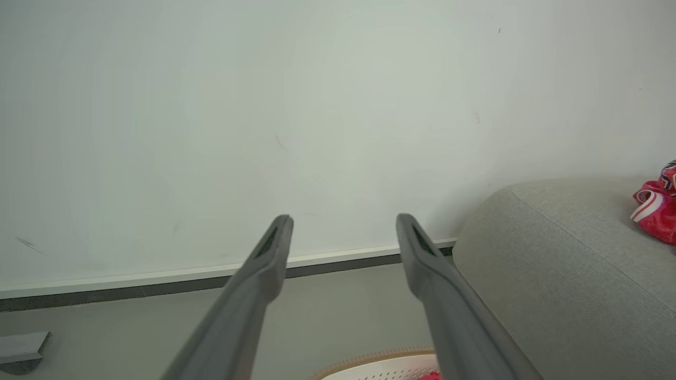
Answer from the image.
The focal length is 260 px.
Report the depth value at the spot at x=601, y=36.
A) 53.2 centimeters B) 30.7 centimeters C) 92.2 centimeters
A) 53.2 centimeters
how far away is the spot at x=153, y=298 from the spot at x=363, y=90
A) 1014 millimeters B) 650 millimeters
B) 650 millimeters
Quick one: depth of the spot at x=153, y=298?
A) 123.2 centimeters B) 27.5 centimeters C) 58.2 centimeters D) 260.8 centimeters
C) 58.2 centimeters
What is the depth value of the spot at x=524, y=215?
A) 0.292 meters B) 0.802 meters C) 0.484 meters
C) 0.484 meters
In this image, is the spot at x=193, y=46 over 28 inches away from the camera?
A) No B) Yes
A) No
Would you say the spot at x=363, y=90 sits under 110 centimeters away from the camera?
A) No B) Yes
B) Yes
